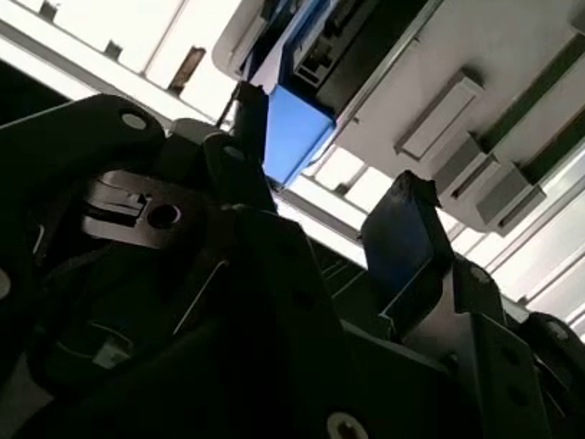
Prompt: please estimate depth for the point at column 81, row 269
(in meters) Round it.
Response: 0.09 meters.

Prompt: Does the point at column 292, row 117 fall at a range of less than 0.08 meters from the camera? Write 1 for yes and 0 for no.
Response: 0

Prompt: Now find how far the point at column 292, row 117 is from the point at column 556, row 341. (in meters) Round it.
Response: They're about 0.09 meters apart.

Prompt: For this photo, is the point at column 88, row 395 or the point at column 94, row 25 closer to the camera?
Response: The point at column 88, row 395.

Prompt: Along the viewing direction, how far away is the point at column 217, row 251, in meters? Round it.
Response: Approximately 0.09 meters.

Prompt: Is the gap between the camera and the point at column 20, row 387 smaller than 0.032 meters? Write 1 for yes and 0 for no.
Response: 0

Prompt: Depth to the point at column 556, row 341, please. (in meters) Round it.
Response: Its depth is about 0.11 meters.

